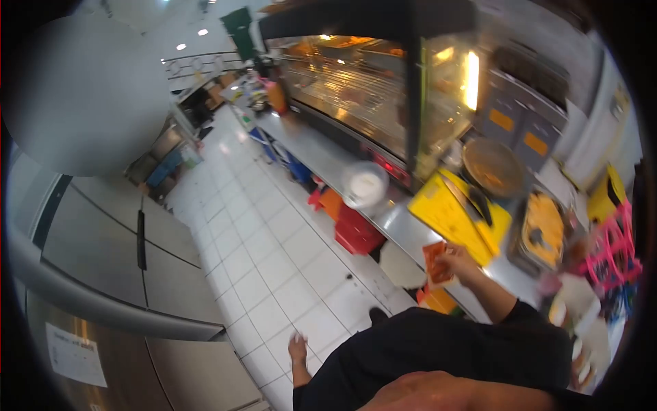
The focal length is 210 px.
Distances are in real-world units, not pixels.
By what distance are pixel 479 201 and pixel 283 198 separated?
5.480ft

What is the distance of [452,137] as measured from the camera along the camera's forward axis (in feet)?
2.177

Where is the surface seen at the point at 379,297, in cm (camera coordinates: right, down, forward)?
(35.5, 59.0, 131.9)

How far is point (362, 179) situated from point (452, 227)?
1.221 ft

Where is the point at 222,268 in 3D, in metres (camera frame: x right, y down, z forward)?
(-0.997, 0.548, 1.750)

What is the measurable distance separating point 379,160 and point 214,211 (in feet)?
6.698

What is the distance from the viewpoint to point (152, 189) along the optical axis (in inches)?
91.47

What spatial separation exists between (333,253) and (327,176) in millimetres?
850

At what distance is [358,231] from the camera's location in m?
1.203

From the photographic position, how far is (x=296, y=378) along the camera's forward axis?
0.447 metres

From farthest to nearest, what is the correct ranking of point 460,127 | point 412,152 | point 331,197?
point 331,197, point 460,127, point 412,152

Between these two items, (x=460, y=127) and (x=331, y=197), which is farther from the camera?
(x=331, y=197)

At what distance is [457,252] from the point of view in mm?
400

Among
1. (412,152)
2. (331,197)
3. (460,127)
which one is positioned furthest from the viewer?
(331,197)

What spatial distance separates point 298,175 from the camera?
5.844ft

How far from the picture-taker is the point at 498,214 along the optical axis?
56.4cm

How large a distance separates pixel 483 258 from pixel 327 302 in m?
1.149

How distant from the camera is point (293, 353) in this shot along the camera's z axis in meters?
0.547

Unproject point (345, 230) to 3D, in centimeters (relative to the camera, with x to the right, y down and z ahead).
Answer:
(10.9, 11.8, 127.2)

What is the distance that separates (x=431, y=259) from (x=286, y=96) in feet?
3.887

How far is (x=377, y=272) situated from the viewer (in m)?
1.464
